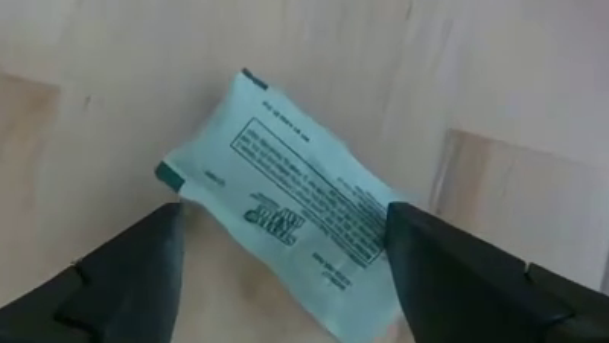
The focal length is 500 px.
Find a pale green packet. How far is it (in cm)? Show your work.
Position in the image: (264, 168)
Edge pixels: (261, 258), (352, 157)
Span in pixels = sqrt((352 - 261)^2 + (258 - 157)^2) = 136 px
Real span: about 3.0 cm
Depth = focal length * real span / span in pixels = 500 * 3.0 / 136 = 11.0 cm
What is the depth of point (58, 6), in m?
0.12
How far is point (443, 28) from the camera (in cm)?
11.6
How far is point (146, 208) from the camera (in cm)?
11.4
